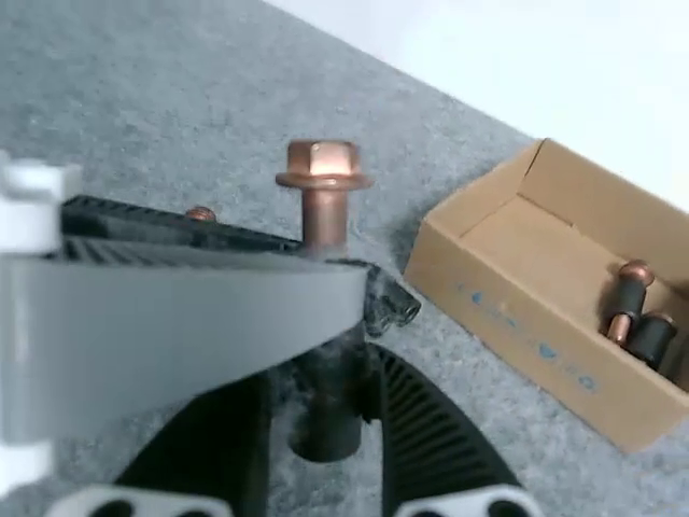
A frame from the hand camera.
> Figure out whether pixel (655, 140) or pixel (240, 46) is nearer the camera. Return JSON.
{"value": "pixel (655, 140)"}
> Please report the distance between the lens and pixel (382, 66). Measure in mm. Return JSON.
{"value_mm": 528}
> How far away does pixel (419, 119) sit from the point where this was shot (mm)? Return JSON.
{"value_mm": 478}
> What depth does the camera see pixel (613, 425) at (mm)? Return JSON.
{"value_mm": 244}
> Give the depth of pixel (661, 75) relative to the camera. Measure in mm. Return JSON.
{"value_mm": 388}
